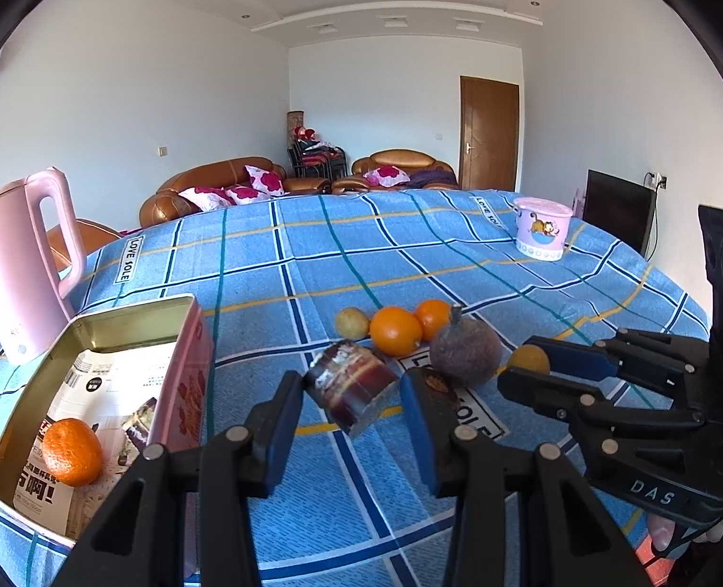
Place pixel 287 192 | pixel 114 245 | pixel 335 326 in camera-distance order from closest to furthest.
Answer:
pixel 335 326 → pixel 114 245 → pixel 287 192

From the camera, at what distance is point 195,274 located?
32.2cm

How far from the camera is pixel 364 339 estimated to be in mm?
230

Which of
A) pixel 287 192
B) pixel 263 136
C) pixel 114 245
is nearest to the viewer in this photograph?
pixel 114 245

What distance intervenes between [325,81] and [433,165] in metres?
2.157

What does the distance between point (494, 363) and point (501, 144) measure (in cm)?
446.9

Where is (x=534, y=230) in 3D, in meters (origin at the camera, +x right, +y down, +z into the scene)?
(0.268, -0.099, 0.385)

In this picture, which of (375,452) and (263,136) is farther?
(263,136)

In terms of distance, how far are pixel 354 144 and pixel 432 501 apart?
449.8 centimetres

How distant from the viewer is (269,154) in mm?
3591

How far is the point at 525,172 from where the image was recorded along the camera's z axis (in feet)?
11.507

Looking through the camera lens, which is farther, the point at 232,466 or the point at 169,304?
the point at 169,304

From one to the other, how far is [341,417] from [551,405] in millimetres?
92

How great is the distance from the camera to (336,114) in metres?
3.789

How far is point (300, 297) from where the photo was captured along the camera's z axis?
11.25 inches

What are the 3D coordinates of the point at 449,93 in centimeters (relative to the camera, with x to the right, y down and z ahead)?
(127.9, -288.8, 331.5)

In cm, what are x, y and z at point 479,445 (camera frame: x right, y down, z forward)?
(3.4, 4.3, 7.0)

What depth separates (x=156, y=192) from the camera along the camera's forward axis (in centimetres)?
200.1

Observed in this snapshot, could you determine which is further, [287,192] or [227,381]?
[287,192]

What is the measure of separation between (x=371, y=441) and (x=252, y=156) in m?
3.886

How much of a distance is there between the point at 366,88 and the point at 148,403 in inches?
181.28

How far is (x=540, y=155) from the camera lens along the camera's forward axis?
2.995 metres

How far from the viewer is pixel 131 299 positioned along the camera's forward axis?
28.0 cm
